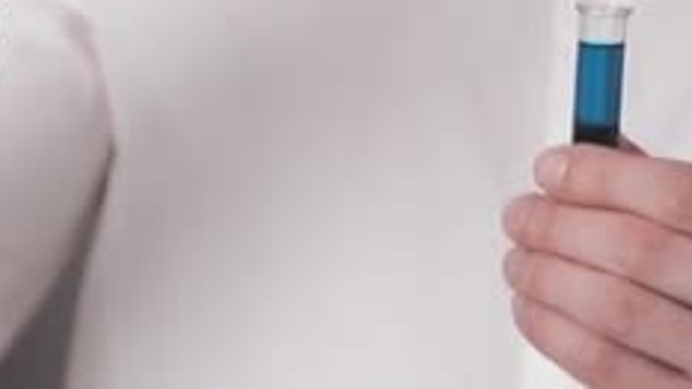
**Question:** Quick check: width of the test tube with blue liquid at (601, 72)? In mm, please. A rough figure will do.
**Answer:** 15 mm

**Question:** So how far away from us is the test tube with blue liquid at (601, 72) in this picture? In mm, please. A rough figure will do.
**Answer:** 1158 mm

